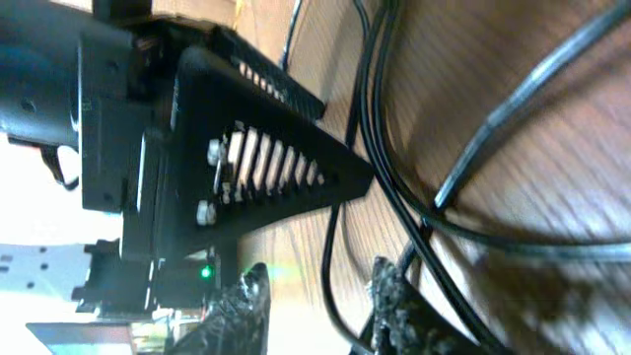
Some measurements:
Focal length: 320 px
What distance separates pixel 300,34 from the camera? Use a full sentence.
From the lens, pixel 300,34 is about 268 mm away.
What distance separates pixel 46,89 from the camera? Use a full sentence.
From the lens, pixel 46,89 is about 107 mm away.
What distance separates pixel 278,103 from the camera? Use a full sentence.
From the lens, pixel 278,103 is about 99 mm away.
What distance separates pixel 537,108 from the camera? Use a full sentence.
From the lens, pixel 537,108 is about 81 mm away.
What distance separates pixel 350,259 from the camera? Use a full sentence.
From the lens, pixel 350,259 is about 155 mm away.
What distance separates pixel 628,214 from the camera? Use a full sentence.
From the lens, pixel 628,214 is about 62 mm away.
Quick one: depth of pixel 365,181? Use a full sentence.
In this image, the depth of pixel 365,181 is roughly 122 mm.
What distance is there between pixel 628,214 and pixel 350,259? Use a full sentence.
The actual distance between pixel 628,214 and pixel 350,259 is close to 108 mm.
